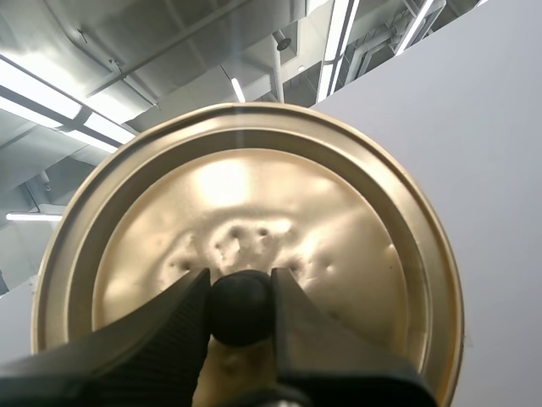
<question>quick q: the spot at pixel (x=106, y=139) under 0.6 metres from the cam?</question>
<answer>no</answer>
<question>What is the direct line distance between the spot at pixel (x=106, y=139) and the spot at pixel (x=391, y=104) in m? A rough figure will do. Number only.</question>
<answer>1.1</answer>
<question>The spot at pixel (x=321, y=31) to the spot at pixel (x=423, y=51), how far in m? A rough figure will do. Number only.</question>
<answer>2.7</answer>
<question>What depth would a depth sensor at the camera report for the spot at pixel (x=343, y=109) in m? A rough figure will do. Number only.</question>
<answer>0.6</answer>
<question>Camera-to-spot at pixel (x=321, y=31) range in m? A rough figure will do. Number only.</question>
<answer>2.9</answer>
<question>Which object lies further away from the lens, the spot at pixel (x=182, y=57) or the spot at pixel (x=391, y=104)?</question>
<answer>spot at pixel (x=182, y=57)</answer>
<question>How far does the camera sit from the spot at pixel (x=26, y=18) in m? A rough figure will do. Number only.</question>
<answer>1.6</answer>
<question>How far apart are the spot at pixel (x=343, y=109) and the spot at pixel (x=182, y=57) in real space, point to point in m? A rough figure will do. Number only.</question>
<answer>1.9</answer>
